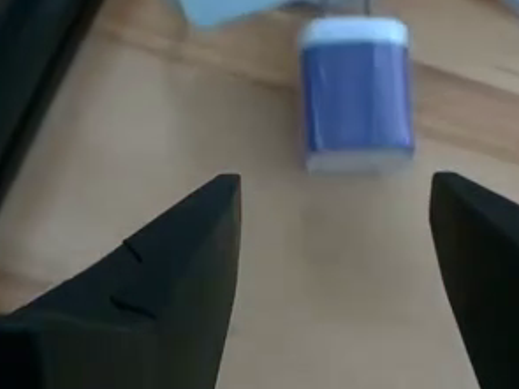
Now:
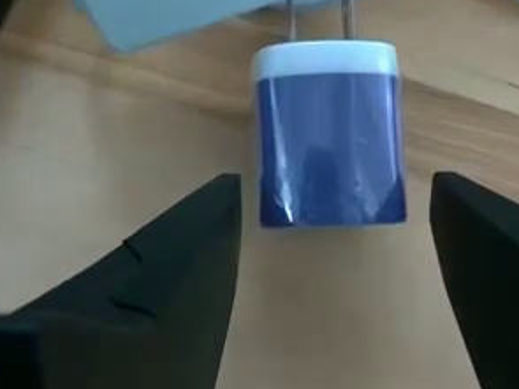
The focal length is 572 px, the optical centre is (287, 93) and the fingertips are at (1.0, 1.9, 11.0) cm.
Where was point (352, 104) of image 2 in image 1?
[373, 65]
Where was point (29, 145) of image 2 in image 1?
[117, 107]
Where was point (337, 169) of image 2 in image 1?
[362, 113]
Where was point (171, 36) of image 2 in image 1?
[238, 16]
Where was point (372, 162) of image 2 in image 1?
[388, 107]
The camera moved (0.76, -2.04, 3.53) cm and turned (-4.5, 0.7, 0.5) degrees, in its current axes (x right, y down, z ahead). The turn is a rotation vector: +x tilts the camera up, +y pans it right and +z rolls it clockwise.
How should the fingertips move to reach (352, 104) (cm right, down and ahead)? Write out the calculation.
Same point in image 1: (373, 65)
Lens distortion: small
Corrected for the turn = (373, 65) rotated by (4.5, -0.7, -0.5) degrees = (366, 19)
Shift in y = 19 - 104 = -85 px
Pixels from centre = 19 - 93 = -74 px
Depth = (focal length * move down - pixels from centre * move ahead) / shift = (572 * (-2.04) - (-74) * 3.53) / (-85) = (-1166.88 - (-261.22)) / (-85) = -905.66 / (-85) = 10.7 cm
Right of the camera = (x - centre x) * depth / focal length = (352 - 287) * 10.7 / 572 = 1.2 cm
Down from the camera = (y - centre y) * depth / focal length = (104 - 93) * 10.7 / 572 = 0.2 cm
Offset = (right, down, depth) - fingertips = (1.2, 0.2, 10.7) - (1.0, 1.9, 11.0) = (0.2, -1.7, -0.3) cm
Between the fingers? maybe
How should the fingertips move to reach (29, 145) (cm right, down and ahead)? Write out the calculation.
Same point in image 1: (117, 107)
Lens distortion: small
Corrected for the turn = (117, 107) rotated by (4.5, -0.7, -0.5) degrees = (109, 64)
Shift in y = 64 - 145 = -81 px
Pixels from centre = 64 - 93 = -29 px
Depth = (focal length * move down - pixels from centre * move ahead) / shift = (572 * (-2.04) - (-29) * 3.53) / (-81) = (-1166.88 - (-102.37)) / (-81) = -1064.51 / (-81) = 13.1 cm
Right of the camera = (x - centre x) * depth / focal length = (29 - 287) * 13.1 / 572 = -5.9 cm
Down from the camera = (y - centre y) * depth / focal length = (145 - 93) * 13.1 / 572 = 1.2 cm
Offset = (right, down, depth) - fingertips = (-5.9, 1.2, 13.1) - (1.0, 1.9, 11.0) = (-6.9, -0.7, 2.1) cm
Between the fingers? no
